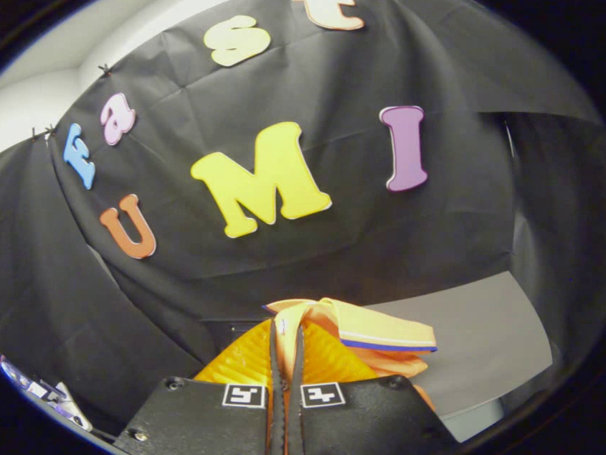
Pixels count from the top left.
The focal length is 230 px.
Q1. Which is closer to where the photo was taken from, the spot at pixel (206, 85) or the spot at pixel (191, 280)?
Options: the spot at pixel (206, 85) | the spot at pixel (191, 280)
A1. the spot at pixel (206, 85)

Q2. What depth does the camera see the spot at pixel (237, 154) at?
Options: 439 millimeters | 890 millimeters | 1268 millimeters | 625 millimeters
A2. 625 millimeters

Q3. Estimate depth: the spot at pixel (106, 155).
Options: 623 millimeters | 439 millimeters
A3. 623 millimeters

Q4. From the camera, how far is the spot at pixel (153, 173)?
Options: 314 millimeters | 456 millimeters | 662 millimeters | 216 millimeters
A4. 662 millimeters

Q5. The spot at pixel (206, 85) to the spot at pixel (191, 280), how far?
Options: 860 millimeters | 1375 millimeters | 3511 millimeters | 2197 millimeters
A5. 860 millimeters

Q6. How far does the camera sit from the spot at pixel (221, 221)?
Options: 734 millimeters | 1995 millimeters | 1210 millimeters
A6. 734 millimeters

